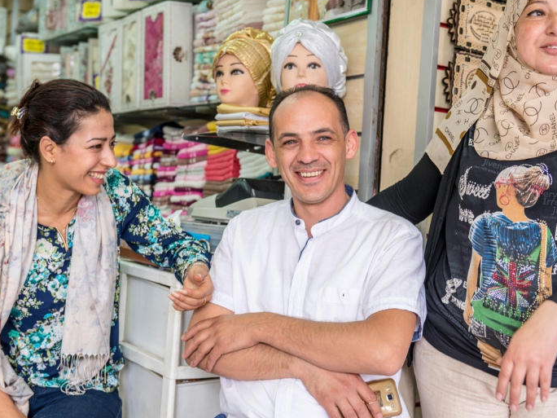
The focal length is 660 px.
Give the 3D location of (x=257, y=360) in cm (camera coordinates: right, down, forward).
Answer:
(-5, 38, 166)

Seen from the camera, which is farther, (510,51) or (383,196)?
(383,196)

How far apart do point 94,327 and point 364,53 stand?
1306 mm

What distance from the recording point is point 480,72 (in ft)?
5.67

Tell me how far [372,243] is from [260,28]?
1.75m

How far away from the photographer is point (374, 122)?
7.55 ft

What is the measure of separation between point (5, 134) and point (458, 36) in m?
4.01

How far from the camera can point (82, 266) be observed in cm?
201

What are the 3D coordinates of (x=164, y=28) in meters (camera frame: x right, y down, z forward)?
(-0.65, -1.03, 3.77)

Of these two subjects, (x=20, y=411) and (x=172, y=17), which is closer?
(x=20, y=411)

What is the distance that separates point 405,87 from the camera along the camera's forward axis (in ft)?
7.31

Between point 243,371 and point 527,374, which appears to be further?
point 243,371

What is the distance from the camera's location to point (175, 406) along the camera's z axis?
6.72 feet

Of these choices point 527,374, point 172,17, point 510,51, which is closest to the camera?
point 527,374

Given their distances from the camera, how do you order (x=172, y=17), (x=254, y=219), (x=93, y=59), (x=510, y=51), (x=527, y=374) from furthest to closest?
(x=93, y=59) → (x=172, y=17) → (x=254, y=219) → (x=510, y=51) → (x=527, y=374)

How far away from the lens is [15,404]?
1.92 meters

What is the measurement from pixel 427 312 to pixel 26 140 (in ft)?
4.24

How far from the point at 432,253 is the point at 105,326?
104 centimetres

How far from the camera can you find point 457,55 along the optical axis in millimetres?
2156

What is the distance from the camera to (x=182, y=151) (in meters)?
3.62

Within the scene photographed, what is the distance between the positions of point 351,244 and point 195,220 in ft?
3.83

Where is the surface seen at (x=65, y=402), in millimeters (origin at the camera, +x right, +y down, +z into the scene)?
(-635, 578, 1954)

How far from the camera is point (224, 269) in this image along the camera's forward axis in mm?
1865
